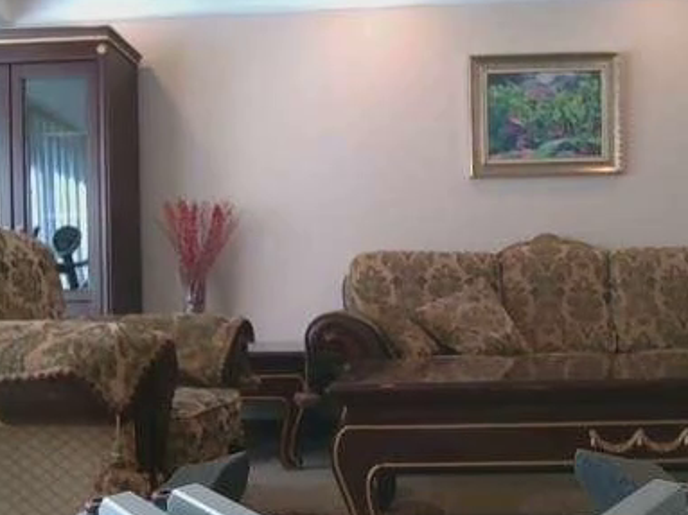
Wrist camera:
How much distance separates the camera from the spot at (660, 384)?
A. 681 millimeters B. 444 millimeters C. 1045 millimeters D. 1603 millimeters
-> D.
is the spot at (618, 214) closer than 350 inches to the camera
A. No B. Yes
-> B.
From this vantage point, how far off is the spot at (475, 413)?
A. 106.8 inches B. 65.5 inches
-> B.
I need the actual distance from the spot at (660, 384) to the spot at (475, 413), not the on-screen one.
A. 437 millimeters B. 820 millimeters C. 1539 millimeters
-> A.
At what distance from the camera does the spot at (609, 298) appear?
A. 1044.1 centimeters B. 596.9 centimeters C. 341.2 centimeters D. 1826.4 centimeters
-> C.
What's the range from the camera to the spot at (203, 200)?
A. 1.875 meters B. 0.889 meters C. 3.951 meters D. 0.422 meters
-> C.
